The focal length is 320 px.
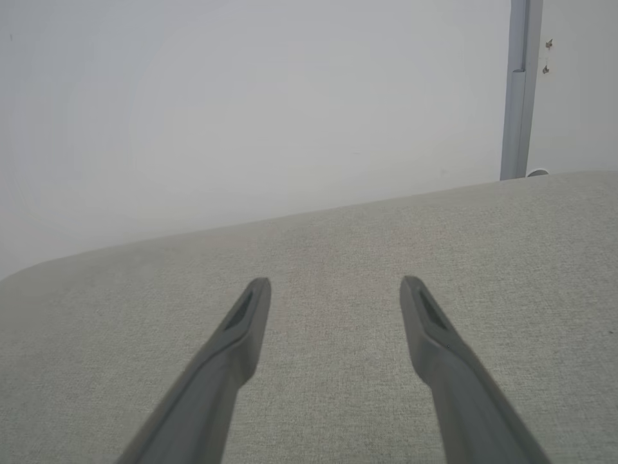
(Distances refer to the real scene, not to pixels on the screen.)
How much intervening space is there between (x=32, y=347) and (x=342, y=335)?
1.231ft

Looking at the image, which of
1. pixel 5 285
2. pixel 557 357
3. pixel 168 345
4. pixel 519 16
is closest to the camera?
pixel 557 357

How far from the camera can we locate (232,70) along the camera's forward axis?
1.688 ft

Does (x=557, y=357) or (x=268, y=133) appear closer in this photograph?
(x=557, y=357)

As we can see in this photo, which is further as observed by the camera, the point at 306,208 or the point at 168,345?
the point at 306,208

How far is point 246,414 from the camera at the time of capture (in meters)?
0.233

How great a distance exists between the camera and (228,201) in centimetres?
64.3

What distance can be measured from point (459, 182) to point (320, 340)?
0.454 meters

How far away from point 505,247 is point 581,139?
0.433 metres

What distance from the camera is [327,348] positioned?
0.826 feet

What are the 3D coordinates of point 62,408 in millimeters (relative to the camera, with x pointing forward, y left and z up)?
(289, 223, -160)

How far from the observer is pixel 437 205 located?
383 mm

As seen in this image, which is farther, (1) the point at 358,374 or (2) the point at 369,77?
(2) the point at 369,77

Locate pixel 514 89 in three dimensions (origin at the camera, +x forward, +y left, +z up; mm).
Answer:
(496, -339, 236)

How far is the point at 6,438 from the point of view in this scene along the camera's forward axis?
28.1cm

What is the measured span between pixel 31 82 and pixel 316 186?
0.522 meters

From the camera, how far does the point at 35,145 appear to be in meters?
0.604

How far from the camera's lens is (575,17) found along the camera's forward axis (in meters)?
0.440

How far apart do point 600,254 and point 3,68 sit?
34.32 inches

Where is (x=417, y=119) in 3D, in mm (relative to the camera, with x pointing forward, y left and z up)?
(528, -185, 191)

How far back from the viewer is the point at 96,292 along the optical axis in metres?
0.437

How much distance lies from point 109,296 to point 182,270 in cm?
10.1

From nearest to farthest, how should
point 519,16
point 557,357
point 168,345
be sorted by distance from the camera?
point 557,357
point 168,345
point 519,16
